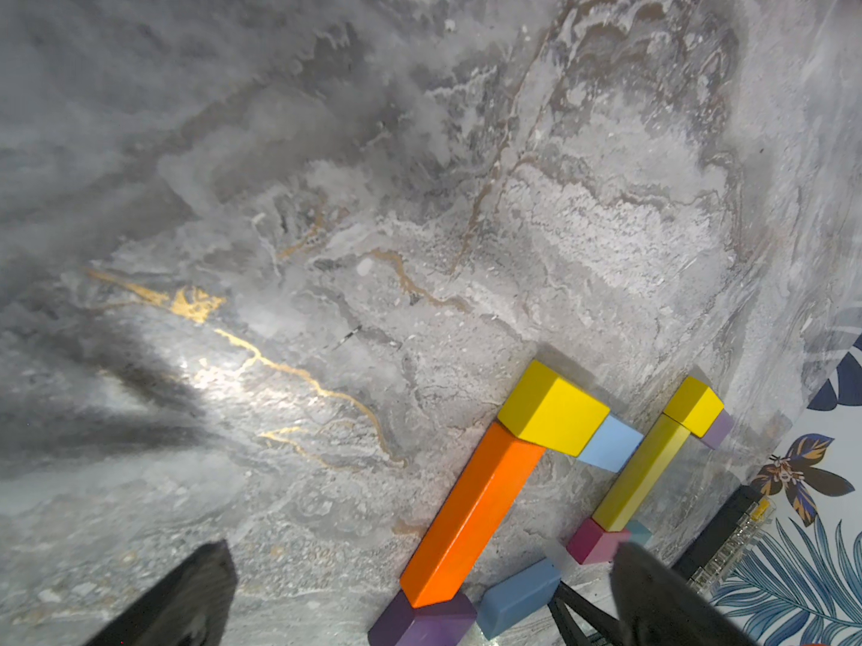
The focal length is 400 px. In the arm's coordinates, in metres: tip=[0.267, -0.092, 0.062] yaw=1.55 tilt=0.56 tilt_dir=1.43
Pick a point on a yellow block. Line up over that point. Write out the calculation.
Yellow block: pixel (552, 408)
Going straight down, the gripper lands at: (336, 430)
Gap right in the image ~ 0.089 m
Gap up in the image ~ -0.019 m, ignoring height (the point only appears above the landing spot because of the viewpoint)
Image right, in the arm's axes = (cos(yaw), sin(yaw)) = (cos(1.55), sin(1.55)) = (0.021, 1.000)
Image up, in the arm's axes = (-sin(yaw), cos(yaw)) = (-1.000, 0.021)
Move = gap right * image right + gap up * image up = 0.089 * (0.021, 1.000) + (-0.019) * (-1.000, 0.021) = (0.021, 0.089) m
Target = tip + move = (0.267, -0.092) + (0.021, 0.089) = (0.288, -0.003) m
Distance to move = sqrt(0.021**2 + 0.089**2) = 0.091 m
Lined up before the move (within 0.02 m)? 0.091 >= 0.02, so no
